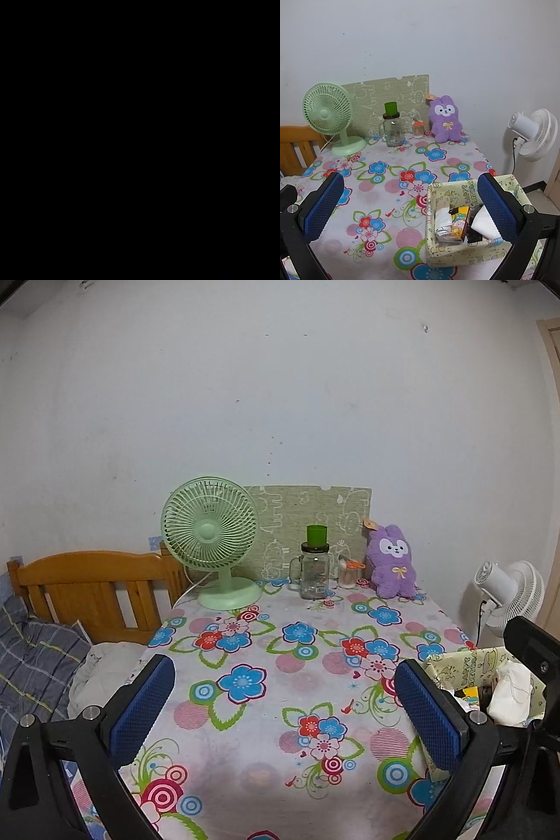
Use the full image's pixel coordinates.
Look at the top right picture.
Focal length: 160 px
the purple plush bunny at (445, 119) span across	126 mm
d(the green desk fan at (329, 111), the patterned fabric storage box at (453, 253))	581 mm
